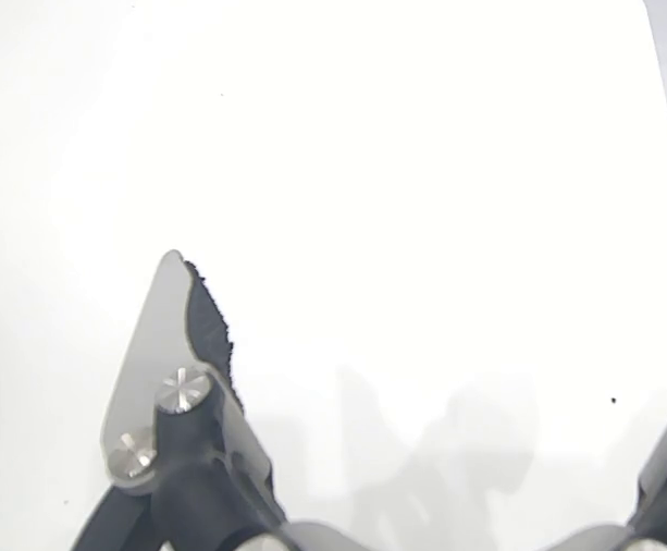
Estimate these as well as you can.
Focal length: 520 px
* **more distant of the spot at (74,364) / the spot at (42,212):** The spot at (42,212).
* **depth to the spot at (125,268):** 246 millimetres.
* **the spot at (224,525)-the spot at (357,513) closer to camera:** The spot at (224,525).
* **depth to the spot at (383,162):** 272 millimetres.
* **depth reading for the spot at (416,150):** 277 millimetres.
